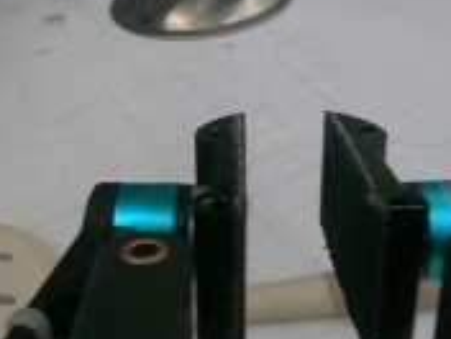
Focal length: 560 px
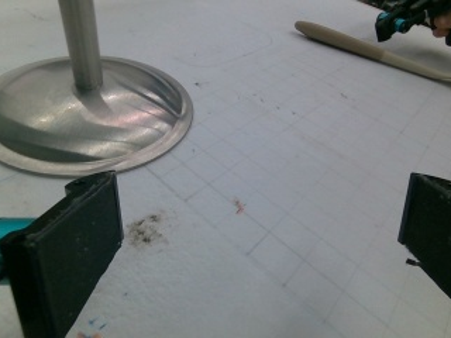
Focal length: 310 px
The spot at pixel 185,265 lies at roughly 15 cm from the camera.
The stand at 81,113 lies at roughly 21 cm from the camera.
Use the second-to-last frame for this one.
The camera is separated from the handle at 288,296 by 21 cm.
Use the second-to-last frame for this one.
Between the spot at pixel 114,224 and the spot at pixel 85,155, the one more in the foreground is the spot at pixel 114,224.
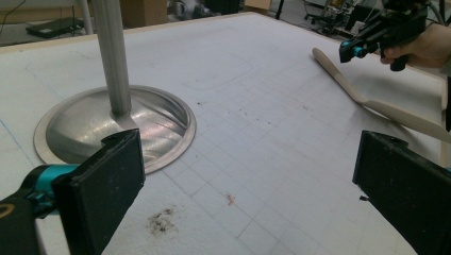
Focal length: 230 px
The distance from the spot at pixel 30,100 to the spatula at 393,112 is 44 cm.
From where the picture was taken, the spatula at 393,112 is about 31 cm away.
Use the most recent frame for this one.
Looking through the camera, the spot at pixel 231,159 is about 22 cm away.
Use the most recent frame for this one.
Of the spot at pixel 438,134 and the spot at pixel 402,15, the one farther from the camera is the spot at pixel 402,15.
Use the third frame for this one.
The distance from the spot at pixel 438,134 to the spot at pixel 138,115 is 36 cm.
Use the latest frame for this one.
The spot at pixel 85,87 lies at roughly 28 cm from the camera.
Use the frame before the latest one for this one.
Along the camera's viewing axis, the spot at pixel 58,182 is 18 cm out.
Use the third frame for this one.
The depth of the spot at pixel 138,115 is 24 cm.
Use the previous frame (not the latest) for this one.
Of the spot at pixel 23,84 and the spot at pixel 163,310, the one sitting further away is the spot at pixel 23,84.
